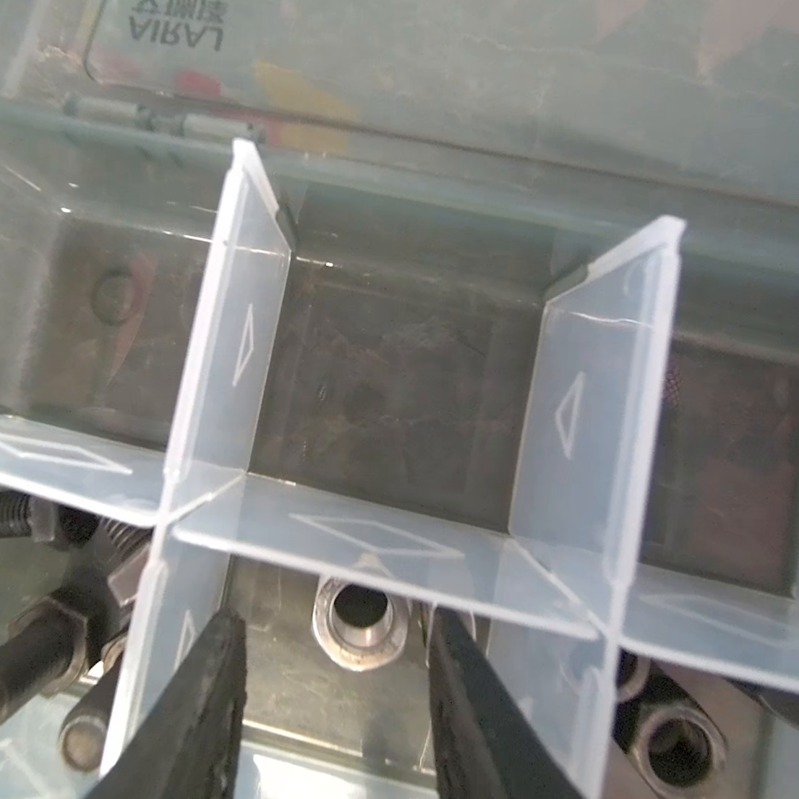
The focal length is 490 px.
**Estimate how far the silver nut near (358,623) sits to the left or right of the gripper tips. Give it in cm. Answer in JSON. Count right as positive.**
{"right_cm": 0.7}

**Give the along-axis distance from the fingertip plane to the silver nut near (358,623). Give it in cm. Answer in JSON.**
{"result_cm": 2.1}

